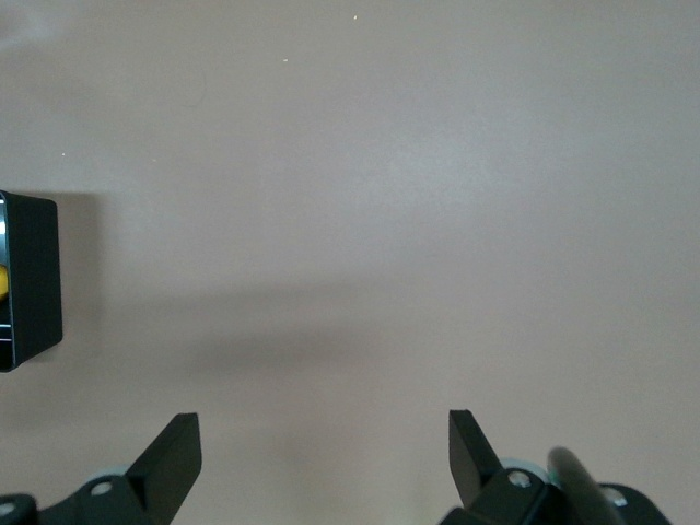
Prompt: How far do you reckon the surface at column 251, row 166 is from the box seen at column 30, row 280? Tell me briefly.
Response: About 0.339 m.

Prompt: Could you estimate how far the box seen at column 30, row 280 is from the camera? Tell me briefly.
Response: Its depth is about 0.574 m.

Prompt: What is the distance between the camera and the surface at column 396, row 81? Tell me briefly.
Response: Roughly 0.592 m from the viewpoint.

